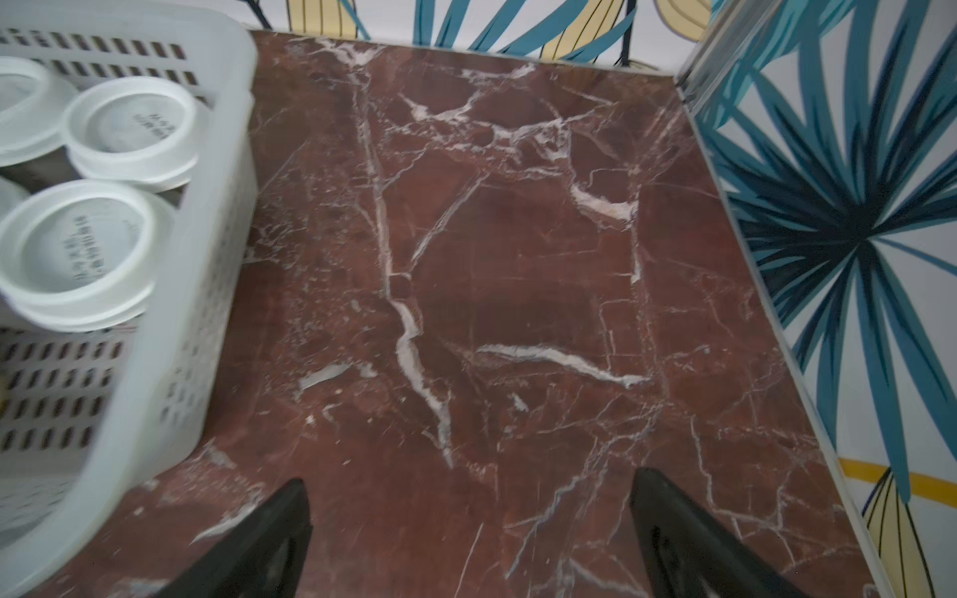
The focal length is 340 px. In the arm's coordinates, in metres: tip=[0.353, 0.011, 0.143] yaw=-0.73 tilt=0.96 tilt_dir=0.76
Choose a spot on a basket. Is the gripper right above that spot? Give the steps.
Basket: pixel (207, 259)
Going straight down, the gripper lands at: (445, 485)
Offset right in the picture ~ -0.112 m
Offset up in the picture ~ 0.078 m
Picture right, in the arm's axes = (cos(yaw), sin(yaw)) = (cos(-0.73), sin(-0.73)) = (0.745, -0.667)
Picture up, in the arm's axes = (-sin(yaw), cos(yaw)) = (0.667, 0.745)
Move = offset right * picture right + offset up * picture up = -0.112 * (0.745, -0.667) + 0.078 * (0.667, 0.745) = (-0.031, 0.133) m
Goal = tip + move = (0.353, 0.011) + (-0.031, 0.133) = (0.322, 0.144) m
Distance to move = sqrt((-0.031)**2 + 0.133**2) = 0.137 m
Lined up (within 0.02 m)? 0.137 >= 0.02, so no
